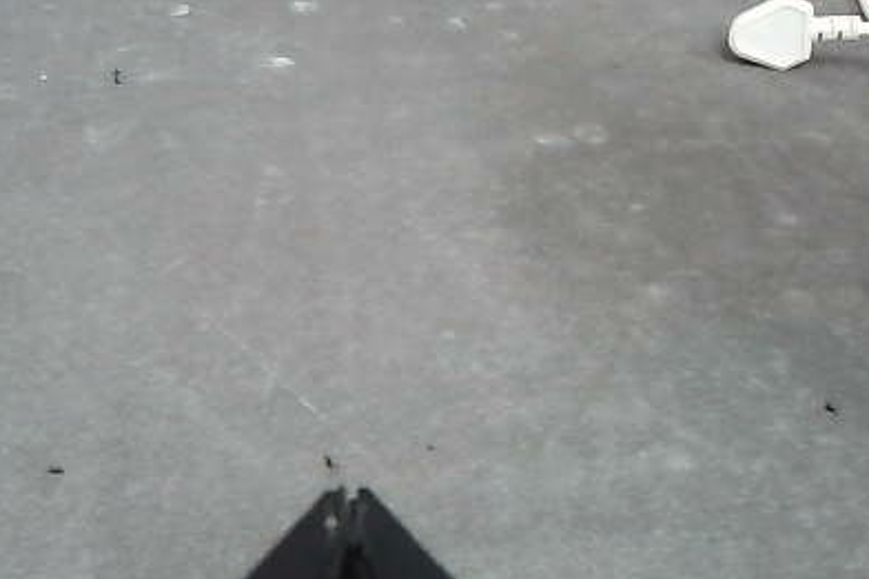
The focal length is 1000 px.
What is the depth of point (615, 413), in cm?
28.4
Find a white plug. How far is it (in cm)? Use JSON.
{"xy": [770, 34], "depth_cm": 46.8}
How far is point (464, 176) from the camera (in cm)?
38.6
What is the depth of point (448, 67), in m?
0.464
